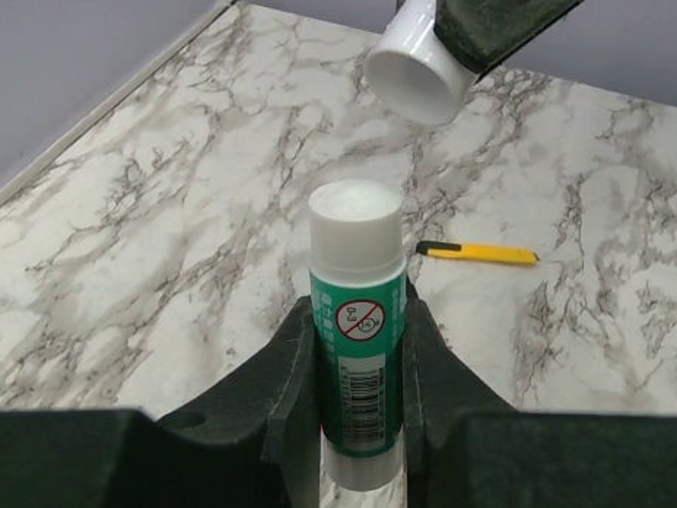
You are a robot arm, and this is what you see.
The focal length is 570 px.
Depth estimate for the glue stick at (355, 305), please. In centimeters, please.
11 centimeters
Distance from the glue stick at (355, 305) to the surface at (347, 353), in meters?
0.01 meters
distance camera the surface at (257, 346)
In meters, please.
0.46 meters
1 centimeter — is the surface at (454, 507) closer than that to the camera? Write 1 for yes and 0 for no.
0
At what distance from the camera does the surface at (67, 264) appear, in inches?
21 inches
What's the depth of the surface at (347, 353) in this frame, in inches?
4 inches
